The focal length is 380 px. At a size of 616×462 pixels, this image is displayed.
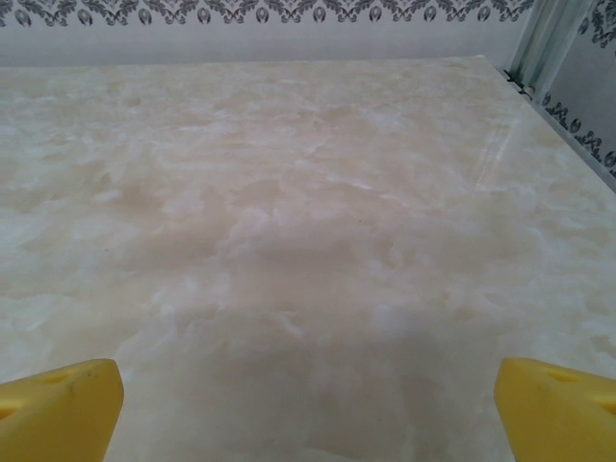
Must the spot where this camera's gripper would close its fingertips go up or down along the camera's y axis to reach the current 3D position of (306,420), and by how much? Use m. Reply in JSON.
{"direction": "down", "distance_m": 0.044}

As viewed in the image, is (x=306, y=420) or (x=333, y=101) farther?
(x=333, y=101)

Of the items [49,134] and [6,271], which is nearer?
[6,271]

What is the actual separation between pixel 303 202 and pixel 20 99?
0.979 feet

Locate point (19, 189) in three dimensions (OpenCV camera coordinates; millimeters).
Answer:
(-202, -32, 262)

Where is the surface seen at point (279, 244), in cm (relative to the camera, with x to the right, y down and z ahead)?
(-1.7, 0.6, 23.0)

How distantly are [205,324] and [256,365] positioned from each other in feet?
0.12

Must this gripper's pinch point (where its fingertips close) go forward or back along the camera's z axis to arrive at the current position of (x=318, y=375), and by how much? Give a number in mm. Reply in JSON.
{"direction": "forward", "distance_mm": 82}

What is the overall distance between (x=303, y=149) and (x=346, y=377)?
18.3cm

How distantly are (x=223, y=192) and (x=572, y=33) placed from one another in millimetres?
403

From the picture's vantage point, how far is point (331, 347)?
18.5 centimetres

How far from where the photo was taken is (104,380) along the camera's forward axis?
8.6cm

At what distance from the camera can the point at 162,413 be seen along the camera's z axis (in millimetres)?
163

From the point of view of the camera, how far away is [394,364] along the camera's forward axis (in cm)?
18.0

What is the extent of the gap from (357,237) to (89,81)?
325 mm

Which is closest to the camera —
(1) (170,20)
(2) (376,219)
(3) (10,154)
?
(2) (376,219)

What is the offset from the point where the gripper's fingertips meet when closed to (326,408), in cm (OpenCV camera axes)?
(0.8, 4.1, 7.2)

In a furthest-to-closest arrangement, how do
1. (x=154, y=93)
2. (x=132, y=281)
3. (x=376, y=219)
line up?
(x=154, y=93) → (x=376, y=219) → (x=132, y=281)

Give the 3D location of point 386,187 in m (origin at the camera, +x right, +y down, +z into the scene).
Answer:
(0.056, -0.034, 0.269)

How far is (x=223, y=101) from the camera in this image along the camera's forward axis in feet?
1.15

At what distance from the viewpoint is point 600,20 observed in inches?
14.28

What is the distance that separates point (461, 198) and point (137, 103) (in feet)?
0.96

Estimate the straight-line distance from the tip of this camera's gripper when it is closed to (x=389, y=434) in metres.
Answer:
0.09

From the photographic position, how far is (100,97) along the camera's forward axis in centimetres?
35.2

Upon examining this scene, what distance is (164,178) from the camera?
0.27 meters

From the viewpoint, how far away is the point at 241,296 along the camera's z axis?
0.671ft

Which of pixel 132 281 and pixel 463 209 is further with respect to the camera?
pixel 463 209
